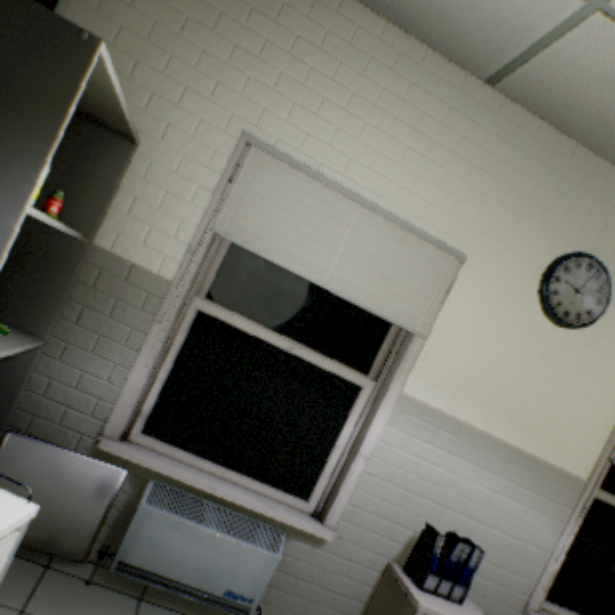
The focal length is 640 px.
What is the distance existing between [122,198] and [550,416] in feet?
8.72

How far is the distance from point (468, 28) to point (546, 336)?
5.51 ft

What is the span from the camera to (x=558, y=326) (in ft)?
12.1

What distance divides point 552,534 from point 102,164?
10.6ft

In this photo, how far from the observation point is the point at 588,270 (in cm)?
366

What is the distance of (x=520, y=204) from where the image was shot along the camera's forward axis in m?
3.64

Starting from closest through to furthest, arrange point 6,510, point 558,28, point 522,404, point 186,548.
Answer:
point 6,510, point 558,28, point 186,548, point 522,404

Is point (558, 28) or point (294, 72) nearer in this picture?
point (558, 28)

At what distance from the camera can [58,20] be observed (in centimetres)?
192

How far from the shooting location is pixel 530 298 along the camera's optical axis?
3.66m

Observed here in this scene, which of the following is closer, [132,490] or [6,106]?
[6,106]

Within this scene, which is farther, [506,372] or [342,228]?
[506,372]

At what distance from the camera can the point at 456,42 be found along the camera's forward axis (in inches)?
132

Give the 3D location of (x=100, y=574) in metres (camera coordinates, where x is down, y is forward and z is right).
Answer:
(1.41, 3.25, -1.08)

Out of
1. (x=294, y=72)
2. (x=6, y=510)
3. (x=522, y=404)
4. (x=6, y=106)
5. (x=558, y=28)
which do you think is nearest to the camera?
(x=6, y=510)

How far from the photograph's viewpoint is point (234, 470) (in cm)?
351

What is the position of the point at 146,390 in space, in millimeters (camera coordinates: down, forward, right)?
(459, 3398, -845)

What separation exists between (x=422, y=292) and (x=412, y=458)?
37.0 inches

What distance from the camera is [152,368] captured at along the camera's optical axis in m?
3.35

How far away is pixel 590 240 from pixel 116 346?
8.88 ft

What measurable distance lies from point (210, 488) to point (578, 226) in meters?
2.53

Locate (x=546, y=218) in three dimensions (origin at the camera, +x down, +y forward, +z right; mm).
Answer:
(-483, 3668, 1365)

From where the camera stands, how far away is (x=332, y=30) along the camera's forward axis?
346 cm
